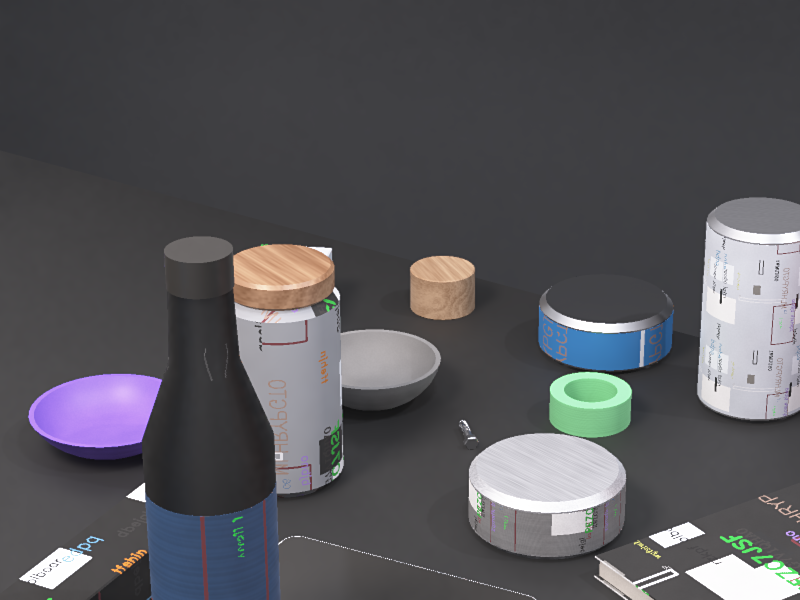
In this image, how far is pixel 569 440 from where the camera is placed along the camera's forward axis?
3.851ft

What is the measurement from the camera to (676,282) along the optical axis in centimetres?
173.1

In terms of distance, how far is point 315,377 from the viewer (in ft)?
3.801

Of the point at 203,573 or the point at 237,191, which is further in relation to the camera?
the point at 237,191

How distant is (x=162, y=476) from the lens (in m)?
0.941

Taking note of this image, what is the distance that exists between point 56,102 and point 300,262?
3.205 feet

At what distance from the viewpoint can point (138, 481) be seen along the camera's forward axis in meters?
1.207

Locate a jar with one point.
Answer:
[293,358]

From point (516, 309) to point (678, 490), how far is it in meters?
0.259

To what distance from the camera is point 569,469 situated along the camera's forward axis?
1143 mm

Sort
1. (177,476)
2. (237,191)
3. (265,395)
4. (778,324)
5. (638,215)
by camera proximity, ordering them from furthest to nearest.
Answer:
(237,191) → (638,215) → (778,324) → (265,395) → (177,476)

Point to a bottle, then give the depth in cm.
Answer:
[208, 445], 93.2 cm

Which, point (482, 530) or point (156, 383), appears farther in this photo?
point (156, 383)

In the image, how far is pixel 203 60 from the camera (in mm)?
1949

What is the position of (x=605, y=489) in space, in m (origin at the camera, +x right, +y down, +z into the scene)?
(0.109, 0.100, 1.124)

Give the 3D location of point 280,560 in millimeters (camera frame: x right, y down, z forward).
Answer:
(-63, 137, 1112)

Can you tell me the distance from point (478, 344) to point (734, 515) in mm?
276

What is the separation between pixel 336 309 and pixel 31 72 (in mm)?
1010

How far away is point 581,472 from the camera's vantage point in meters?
1.140
